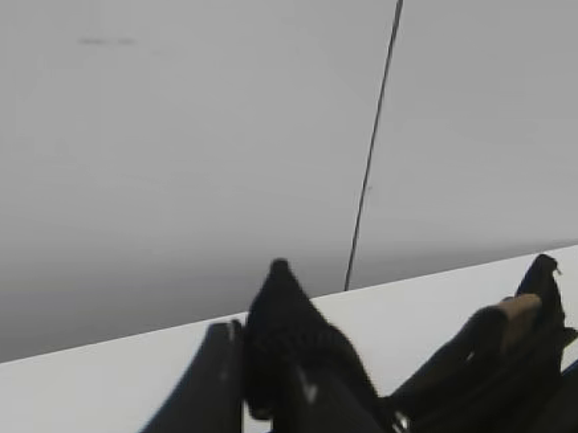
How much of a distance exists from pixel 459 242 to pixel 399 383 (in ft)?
0.991

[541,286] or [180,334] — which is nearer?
[541,286]

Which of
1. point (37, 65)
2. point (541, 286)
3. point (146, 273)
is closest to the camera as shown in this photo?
point (541, 286)

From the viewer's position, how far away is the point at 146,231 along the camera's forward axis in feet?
2.009

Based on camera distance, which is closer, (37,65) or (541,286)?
(541,286)

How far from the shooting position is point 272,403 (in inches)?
3.79

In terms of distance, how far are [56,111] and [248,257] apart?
9.71 inches

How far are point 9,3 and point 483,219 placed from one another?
1.846 feet

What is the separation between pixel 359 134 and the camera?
2.199ft

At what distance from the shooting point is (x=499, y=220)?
0.800 meters

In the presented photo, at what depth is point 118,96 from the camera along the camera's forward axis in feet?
1.798

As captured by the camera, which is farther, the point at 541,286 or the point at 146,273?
the point at 146,273

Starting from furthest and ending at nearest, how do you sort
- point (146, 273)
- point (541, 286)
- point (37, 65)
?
point (146, 273), point (37, 65), point (541, 286)

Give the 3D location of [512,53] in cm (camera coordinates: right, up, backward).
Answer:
(23.4, 17.2, -69.9)

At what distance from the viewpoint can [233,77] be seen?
0.586 m

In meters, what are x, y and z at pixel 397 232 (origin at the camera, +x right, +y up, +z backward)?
(0.122, -0.018, -0.746)

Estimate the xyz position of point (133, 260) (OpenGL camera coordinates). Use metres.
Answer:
(-0.150, -0.042, -0.619)

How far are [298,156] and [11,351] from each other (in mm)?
332

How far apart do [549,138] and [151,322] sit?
495 mm

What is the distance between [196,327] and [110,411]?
0.119 m

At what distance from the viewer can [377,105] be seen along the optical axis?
2.174 feet

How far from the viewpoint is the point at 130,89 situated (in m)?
0.550

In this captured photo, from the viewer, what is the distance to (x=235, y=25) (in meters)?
0.567
